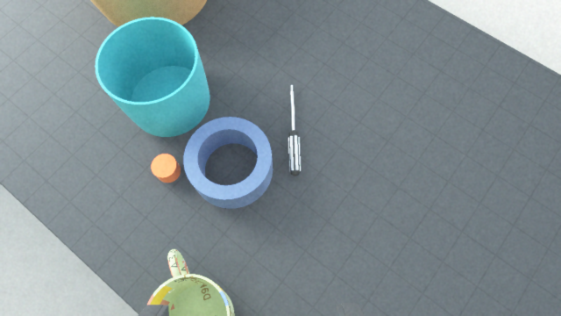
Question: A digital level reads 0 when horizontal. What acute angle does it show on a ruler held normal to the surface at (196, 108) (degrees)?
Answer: 3 deg

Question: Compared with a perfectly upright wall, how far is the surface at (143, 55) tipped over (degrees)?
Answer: 3 deg

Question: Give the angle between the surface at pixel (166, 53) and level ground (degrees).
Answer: 87 deg

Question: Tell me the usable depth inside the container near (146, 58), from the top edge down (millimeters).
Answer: 101 millimetres

